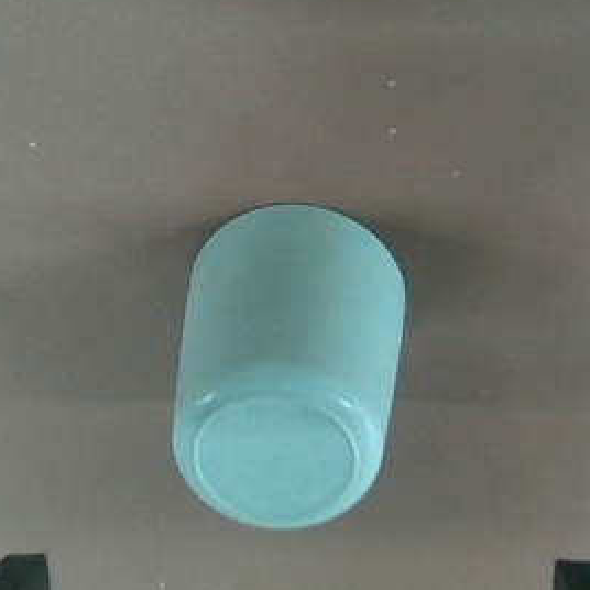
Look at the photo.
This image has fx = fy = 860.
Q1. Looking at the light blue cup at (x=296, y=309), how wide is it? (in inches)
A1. 2.4 in

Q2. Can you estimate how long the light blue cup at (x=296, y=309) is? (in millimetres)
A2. 102 mm

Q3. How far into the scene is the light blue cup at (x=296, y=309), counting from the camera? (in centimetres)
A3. 23.8 cm

